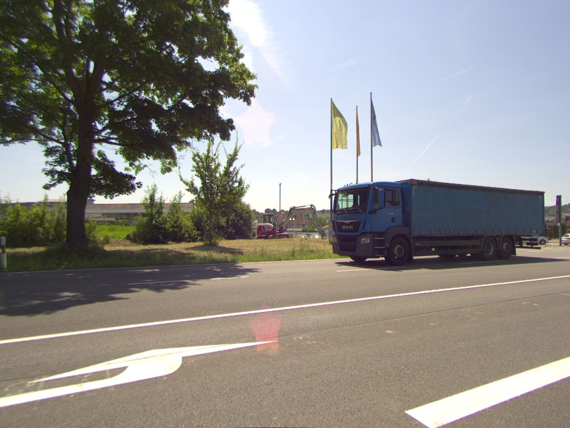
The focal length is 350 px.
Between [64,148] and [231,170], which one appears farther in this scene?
[231,170]

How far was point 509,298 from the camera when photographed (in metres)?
6.62

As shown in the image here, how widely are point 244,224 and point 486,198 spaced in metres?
25.4

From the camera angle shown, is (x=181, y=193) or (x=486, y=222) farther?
(x=181, y=193)

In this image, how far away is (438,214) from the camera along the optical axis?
1412 cm

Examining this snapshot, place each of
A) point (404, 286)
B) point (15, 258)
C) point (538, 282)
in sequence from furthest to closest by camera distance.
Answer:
point (15, 258) → point (538, 282) → point (404, 286)

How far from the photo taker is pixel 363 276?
30.7 feet

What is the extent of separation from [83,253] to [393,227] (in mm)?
12168

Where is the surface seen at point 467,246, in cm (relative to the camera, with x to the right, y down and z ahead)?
(780, 133, 1524)

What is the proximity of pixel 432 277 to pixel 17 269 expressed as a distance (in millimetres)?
11754

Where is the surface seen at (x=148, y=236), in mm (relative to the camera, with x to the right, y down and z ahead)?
(-11409, 1779, 28942)

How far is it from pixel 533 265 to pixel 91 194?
55.1ft

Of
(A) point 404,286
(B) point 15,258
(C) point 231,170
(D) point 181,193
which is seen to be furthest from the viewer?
(D) point 181,193

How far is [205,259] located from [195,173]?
9091 mm

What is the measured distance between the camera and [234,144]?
68.1 ft

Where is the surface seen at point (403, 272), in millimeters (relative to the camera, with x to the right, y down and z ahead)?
(3337, 1593, 10010)

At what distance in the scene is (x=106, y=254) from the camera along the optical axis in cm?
1415

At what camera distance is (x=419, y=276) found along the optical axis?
936cm

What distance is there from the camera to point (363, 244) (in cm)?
1364

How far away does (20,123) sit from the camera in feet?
42.6

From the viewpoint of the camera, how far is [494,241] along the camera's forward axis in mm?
16223

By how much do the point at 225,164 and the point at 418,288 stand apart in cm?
1508
